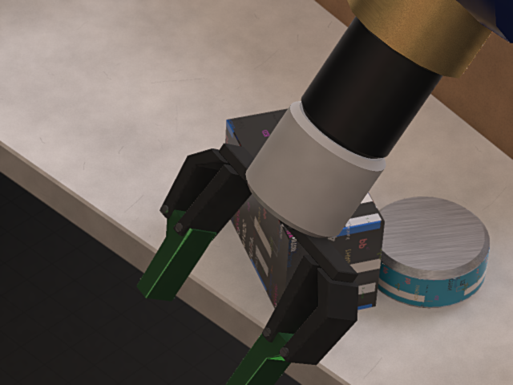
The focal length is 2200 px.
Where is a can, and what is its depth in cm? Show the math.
Pixel: (432, 253)
Endpoints: (381, 251), (488, 253)
Size in pixels = sqrt((488 - 381)^2 + (253 - 251)^2) = 107 px
True size ≈ 7.4 cm
Depth = focal length * true size / size in pixels = 2200 * 7.4 / 107 = 152.1 cm
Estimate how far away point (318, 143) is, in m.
1.053
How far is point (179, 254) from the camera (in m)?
1.130
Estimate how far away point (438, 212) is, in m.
1.529
